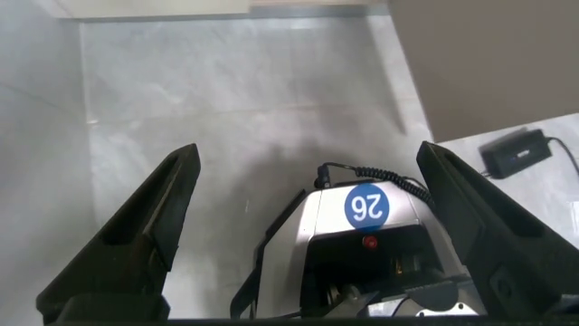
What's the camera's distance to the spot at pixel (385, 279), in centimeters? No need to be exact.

About 57 centimeters.

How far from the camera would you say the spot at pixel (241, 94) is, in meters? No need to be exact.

About 0.85 meters.

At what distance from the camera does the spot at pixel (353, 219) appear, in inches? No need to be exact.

About 24 inches.

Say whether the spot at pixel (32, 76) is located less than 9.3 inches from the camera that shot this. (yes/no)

No.

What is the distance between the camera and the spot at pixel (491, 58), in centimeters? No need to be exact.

About 56 centimeters.

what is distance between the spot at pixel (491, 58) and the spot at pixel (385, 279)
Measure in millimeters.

About 472 millimeters.

